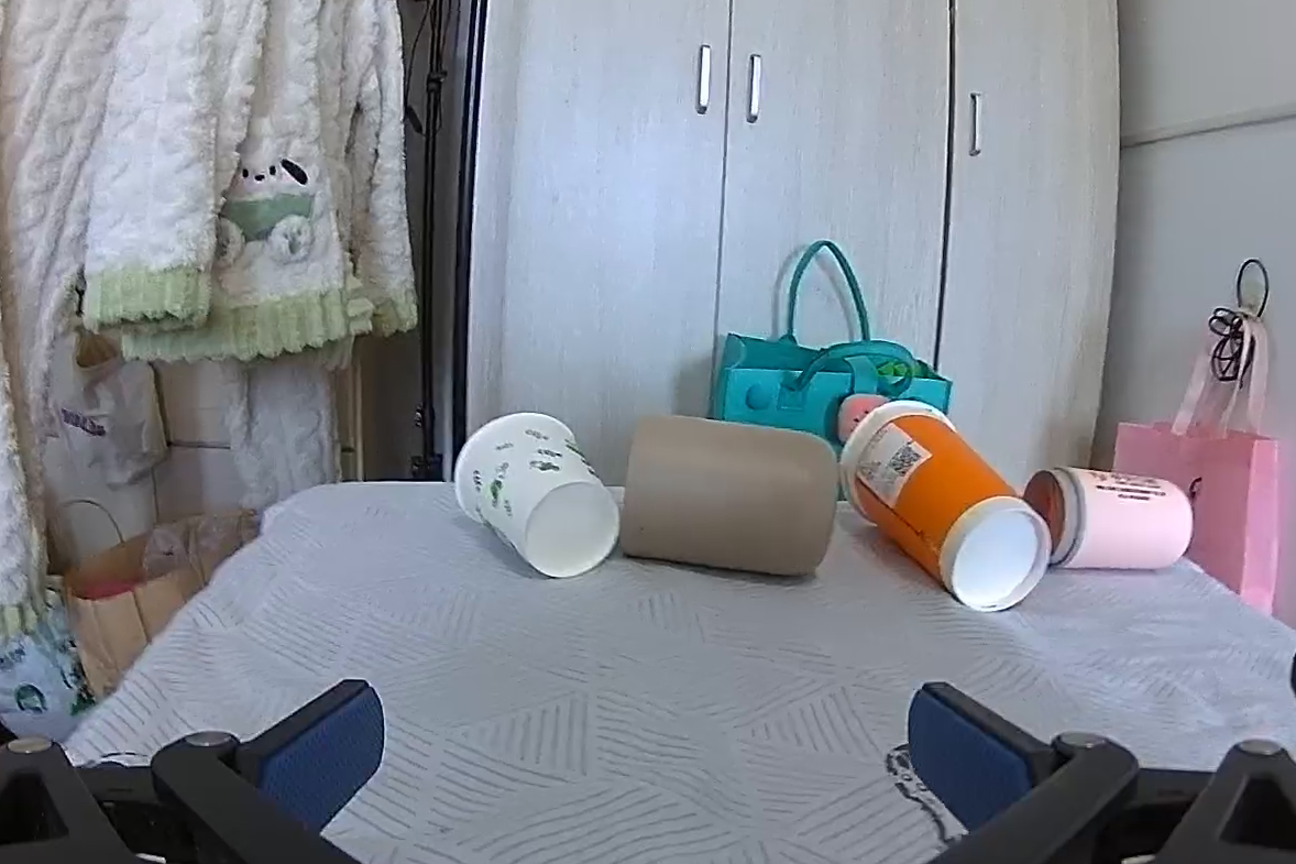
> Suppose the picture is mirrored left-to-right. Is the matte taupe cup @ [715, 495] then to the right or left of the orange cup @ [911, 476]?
right
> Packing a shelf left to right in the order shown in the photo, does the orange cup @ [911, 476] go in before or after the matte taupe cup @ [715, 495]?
after
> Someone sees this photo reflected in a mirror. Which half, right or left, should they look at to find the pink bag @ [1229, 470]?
left
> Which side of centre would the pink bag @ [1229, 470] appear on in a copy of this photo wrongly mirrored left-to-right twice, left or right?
right
